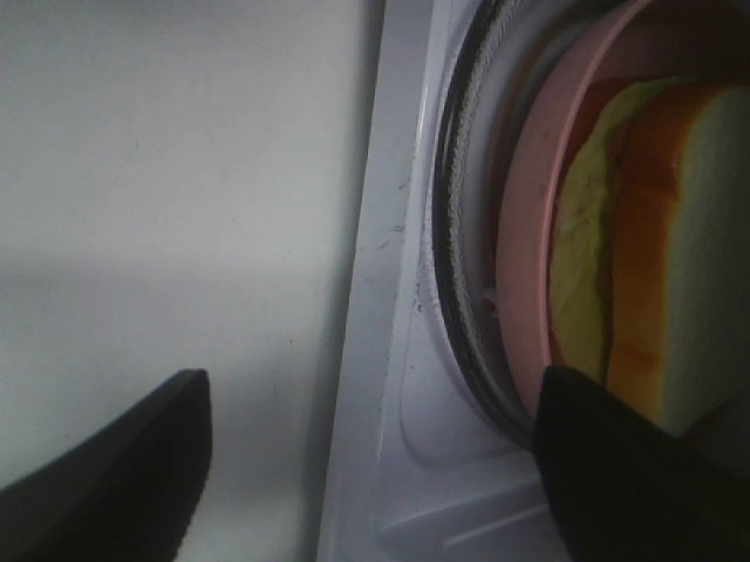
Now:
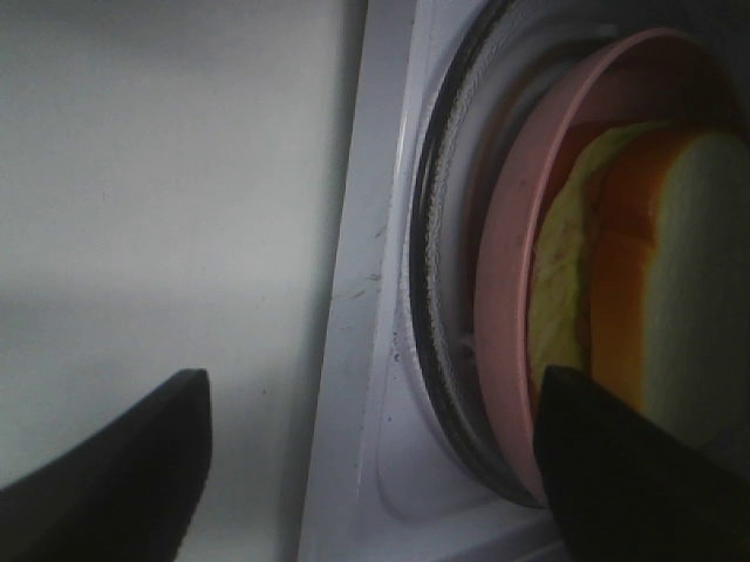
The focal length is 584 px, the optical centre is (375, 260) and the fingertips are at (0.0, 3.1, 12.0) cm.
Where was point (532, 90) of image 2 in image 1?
[556, 45]
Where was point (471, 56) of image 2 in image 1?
[495, 8]
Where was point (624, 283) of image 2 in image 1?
[646, 237]
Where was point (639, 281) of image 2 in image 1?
[662, 234]
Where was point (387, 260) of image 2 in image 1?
[410, 212]
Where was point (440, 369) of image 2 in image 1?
[462, 320]
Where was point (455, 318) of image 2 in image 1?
[477, 270]
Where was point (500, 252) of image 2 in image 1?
[523, 203]
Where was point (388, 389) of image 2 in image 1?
[411, 338]
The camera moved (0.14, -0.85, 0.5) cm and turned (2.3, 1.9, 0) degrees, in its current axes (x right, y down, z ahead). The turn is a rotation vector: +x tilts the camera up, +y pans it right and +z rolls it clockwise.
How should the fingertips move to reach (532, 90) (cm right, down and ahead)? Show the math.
Match in image 1: (556, 45)
Lens distortion: small
Corrected for the turn = (556, 45) rotated by (-2.3, -1.9, 0) degrees = (533, 73)
Parallax in y = 73 − 90 = -17 px
Pixels from centre = 73 − 260 = -187 px
Depth = (focal length × move down − pixels from centre × move ahead) ÷ parallax = (584 × (-0.85) − (-187) × 0.5) ÷ (-17) = (-496.4 − (-93.5)) ÷ (-17) = -402.9 ÷ (-17) = 23.7 cm
Right of the camera = (x − centre x) × depth ÷ focal length = (532 − 375) × 23.7 ÷ 584 = 6.4 cm
Down from the camera = (y − centre y) × depth ÷ focal length = (90 − 260) × 23.7 ÷ 584 = -6.9 cm
Offset = (right, down, depth) − fingertips = (6.4, -6.9, 23.7) − (0.0, 3.1, 12.0) = (6.4, -10.0, 11.7) cm
Between the fingers? no
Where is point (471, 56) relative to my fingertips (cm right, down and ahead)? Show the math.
Match in image 1: (495, 8)
Lens distortion: small
Corrected for the turn = (495, 8) rotated by (-2.3, -1.9, 0) degrees = (473, 37)
Parallax in y = 37 − 56 = -19 px
Pixels from centre = 37 − 260 = -223 px
Depth = (focal length × move down − pixels from centre × move ahead) ÷ parallax = (584 × (-0.85) − (-223) × 0.5) ÷ (-19) = (-496.4 − (-111.5)) ÷ (-19) = -384.9 ÷ (-19) = 20.3 cm
Right of the camera = (x − centre x) × depth ÷ focal length = (471 − 375) × 20.3 ÷ 584 = 3.3 cm
Down from the camera = (y − centre y) × depth ÷ focal length = (56 − 260) × 20.3 ÷ 584 = -7.1 cm
Offset = (right, down, depth) − fingertips = (3.3, -7.1, 20.3) − (0.0, 3.1, 12.0) = (3.3, -10.2, 8.3) cm
Between the fingers? no
